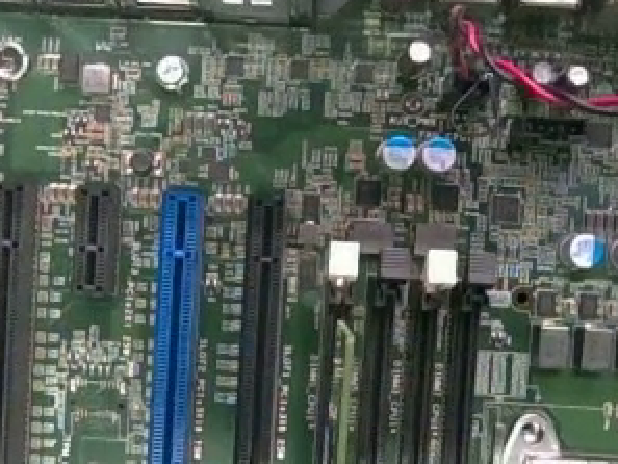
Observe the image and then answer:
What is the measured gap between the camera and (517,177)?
8.04 inches

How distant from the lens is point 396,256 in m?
0.185

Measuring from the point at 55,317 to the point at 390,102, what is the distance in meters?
0.099

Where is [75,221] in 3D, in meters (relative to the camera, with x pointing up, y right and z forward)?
(0.002, -0.056, 0.197)

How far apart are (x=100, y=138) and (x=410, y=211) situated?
79mm

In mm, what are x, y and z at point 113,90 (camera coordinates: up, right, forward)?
(35, -49, 204)

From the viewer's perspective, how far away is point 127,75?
0.669 ft

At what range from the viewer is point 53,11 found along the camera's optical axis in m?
0.203

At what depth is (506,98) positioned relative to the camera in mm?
204

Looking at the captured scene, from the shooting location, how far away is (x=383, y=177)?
0.204 m

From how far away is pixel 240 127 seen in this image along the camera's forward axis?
20.4 cm

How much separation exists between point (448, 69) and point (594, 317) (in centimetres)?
7.1

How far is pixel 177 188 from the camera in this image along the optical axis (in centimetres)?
19.7

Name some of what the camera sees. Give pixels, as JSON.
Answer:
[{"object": "ram", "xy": [338, 448]}]

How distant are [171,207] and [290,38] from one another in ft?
0.168
